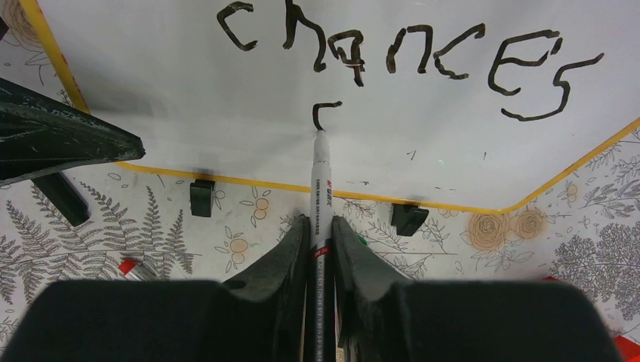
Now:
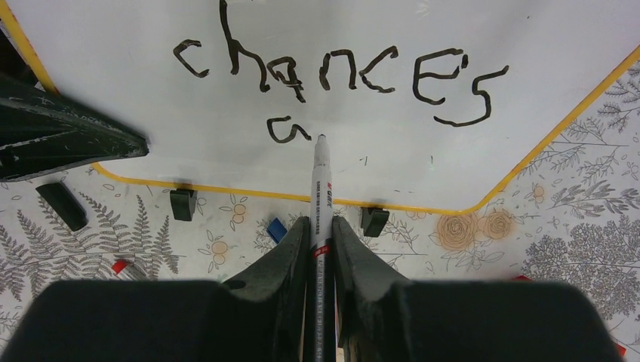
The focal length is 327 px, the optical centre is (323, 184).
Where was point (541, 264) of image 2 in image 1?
[569, 264]
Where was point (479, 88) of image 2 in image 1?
[562, 78]
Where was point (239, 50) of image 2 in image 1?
[299, 18]
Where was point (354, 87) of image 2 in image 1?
[423, 71]
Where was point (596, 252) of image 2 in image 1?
[623, 252]
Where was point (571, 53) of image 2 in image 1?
out of view
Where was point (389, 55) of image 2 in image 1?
[474, 34]
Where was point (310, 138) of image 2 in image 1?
[358, 128]
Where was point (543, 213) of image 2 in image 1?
[575, 213]
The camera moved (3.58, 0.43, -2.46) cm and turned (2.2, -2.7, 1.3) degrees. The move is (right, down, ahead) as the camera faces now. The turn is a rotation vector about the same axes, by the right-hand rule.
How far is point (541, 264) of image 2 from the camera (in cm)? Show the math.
In image 1: (569, 264)
Lens distortion: small
Corrected for the turn = (569, 264) rotated by (-2.2, 2.7, -1.3) degrees = (599, 275)
Disparity in x = 599 - 541 = 58 px
Pixels from centre = 599 - 323 = 276 px
Depth = (focal length × move right - pixels from centre × move ahead) / disparity = (327 × 3.58 - 276 × (-2.46)) / 58 = (1170.66 - (-678.96)) / 58 = 1849.62 / 58 = 31.9 cm
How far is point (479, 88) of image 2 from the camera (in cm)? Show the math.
In image 1: (562, 78)
Lens distortion: small
Corrected for the turn = (562, 78) rotated by (-2.2, 2.7, -1.3) degrees = (581, 82)
Disparity in x = 581 - 479 = 102 px
Pixels from centre = 581 - 323 = 258 px
Depth = (focal length × move right - pixels from centre × move ahead) / disparity = (327 × 3.58 - 258 × (-2.46)) / 102 = (1170.66 - (-634.68)) / 102 = 1805.34 / 102 = 17.7 cm
